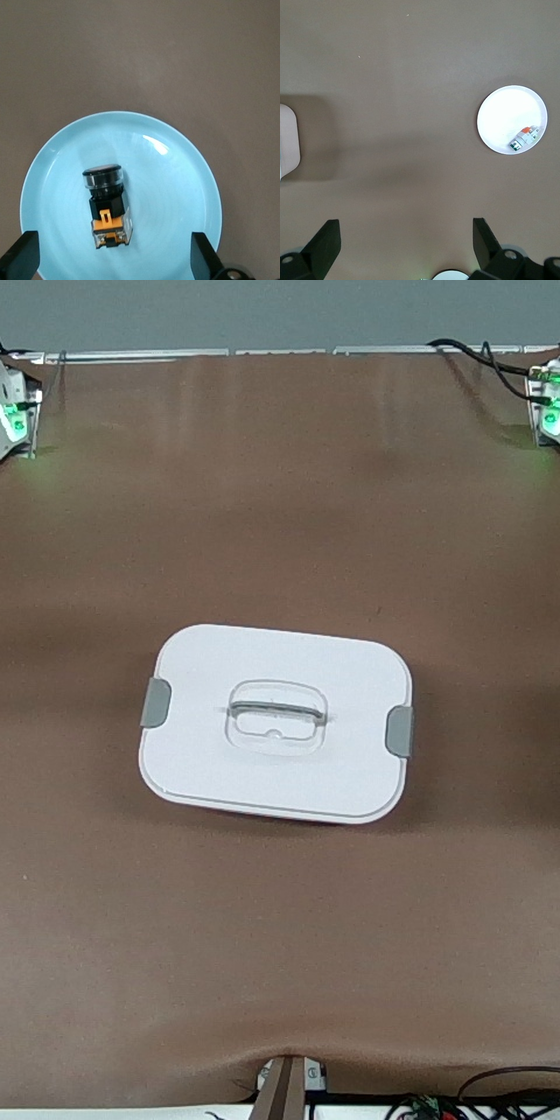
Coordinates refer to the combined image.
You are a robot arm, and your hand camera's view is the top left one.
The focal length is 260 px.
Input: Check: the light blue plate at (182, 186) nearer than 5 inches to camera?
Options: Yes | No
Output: No
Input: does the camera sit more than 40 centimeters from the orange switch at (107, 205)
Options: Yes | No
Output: No
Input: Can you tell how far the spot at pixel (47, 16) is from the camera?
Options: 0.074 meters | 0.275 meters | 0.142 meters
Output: 0.275 meters
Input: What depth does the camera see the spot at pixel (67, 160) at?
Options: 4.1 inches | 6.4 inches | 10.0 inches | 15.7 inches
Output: 10.0 inches
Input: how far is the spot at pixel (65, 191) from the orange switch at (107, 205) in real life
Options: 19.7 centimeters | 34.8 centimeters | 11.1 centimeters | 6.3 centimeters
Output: 6.3 centimeters
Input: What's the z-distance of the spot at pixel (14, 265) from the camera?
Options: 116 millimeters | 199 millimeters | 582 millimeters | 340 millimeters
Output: 116 millimeters
